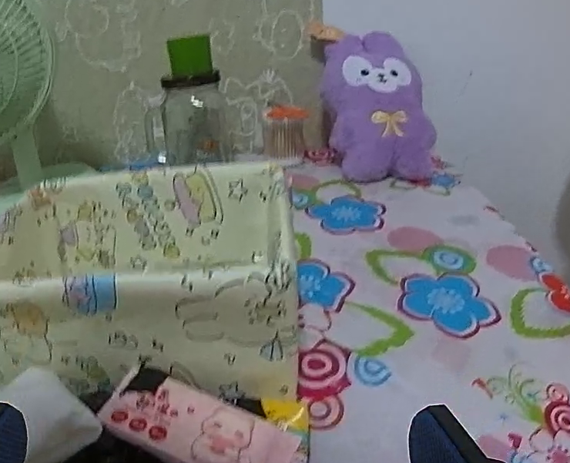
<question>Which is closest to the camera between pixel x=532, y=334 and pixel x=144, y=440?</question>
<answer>Pixel x=144, y=440</answer>
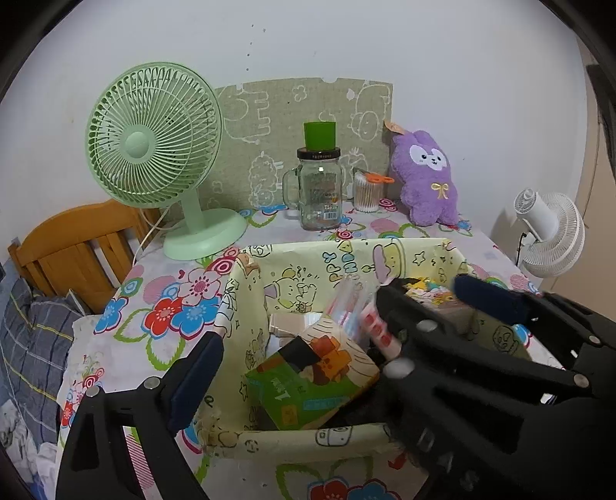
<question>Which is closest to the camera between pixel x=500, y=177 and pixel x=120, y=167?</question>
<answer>Pixel x=120, y=167</answer>
